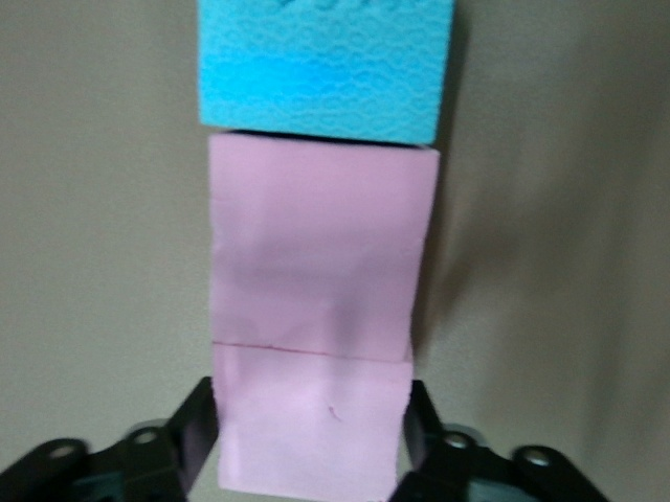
- I'd like the distance from the camera to pixel (188, 352). (in cm)
- 19.0 cm
- I'd like the distance from the camera to pixel (541, 466). (in cm)
- 9.9 cm
- I'd like the distance from the camera to pixel (35, 256). (in cm)
- 17.6 cm
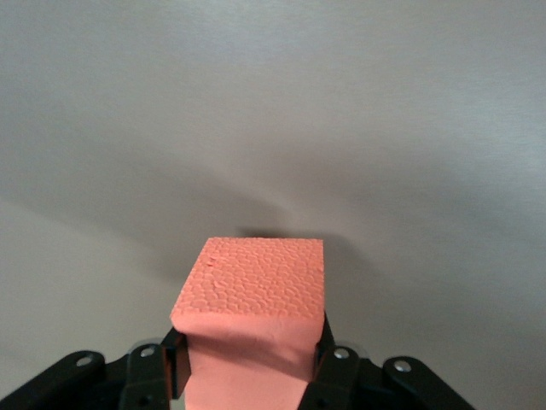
- I'd like the distance from the camera to pixel (178, 150). (in cm)
- 19.9 cm
- I'd like the distance from the camera to pixel (201, 30). (in cm)
- 17.4 cm
- I'd like the distance from the camera to pixel (339, 148). (in cm)
- 18.8 cm
